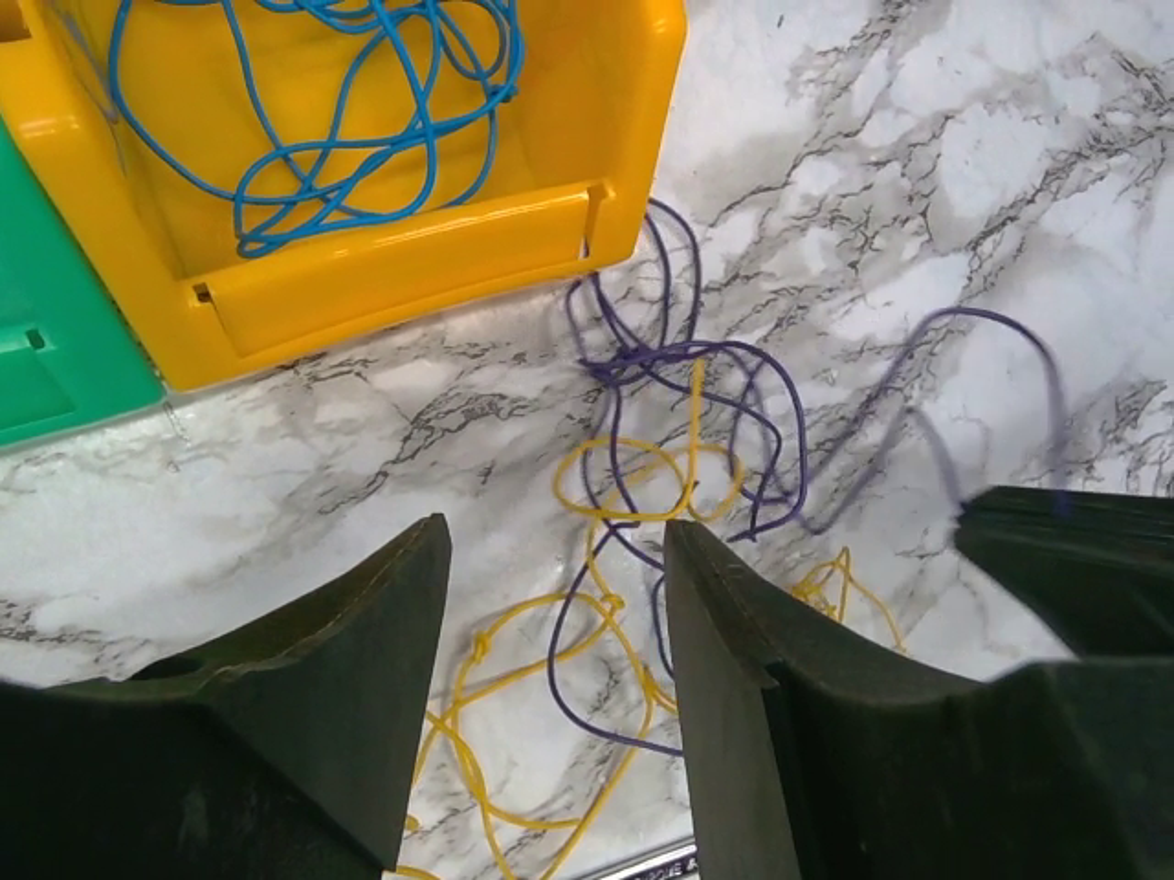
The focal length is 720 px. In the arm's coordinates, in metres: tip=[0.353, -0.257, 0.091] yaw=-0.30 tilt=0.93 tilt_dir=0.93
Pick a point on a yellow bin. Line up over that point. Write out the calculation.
Yellow bin: at (556, 211)
Going straight down, the gripper lands at: (473, 506)
Error right in the image ~ 0.009 m
Error up in the image ~ 0.075 m
Image right, in the arm's axes = (cos(yaw), sin(yaw)) = (cos(-0.30), sin(-0.30)) = (0.955, -0.296)
Image up, in the arm's axes = (-sin(yaw), cos(yaw)) = (0.296, 0.955)
Move = error right * image right + error up * image up = 0.009 * (0.955, -0.296) + 0.075 * (0.296, 0.955) = (0.031, 0.069) m
New position = tip + move = (0.353, -0.257) + (0.031, 0.069) = (0.384, -0.188) m
Length of the move = sqrt(0.031**2 + 0.069**2) = 0.076 m
Lined up already (within 0.02 m)? 0.076 >= 0.02, so no
